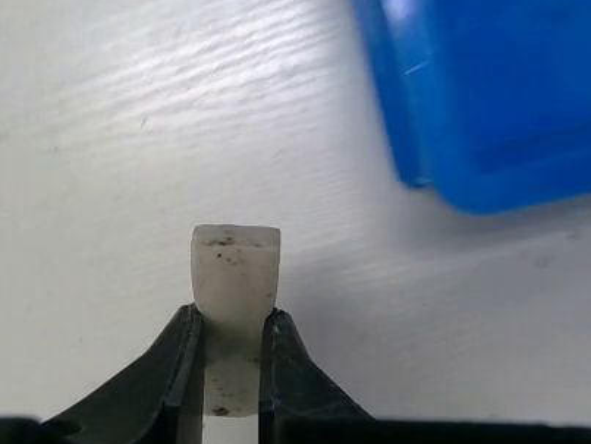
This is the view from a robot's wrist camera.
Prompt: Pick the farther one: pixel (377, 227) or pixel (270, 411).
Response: pixel (377, 227)

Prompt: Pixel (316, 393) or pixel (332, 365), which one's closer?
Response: pixel (316, 393)

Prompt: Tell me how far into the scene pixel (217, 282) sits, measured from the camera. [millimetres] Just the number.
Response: 134

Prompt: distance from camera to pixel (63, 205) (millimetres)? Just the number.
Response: 237

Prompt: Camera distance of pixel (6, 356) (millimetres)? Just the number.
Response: 241

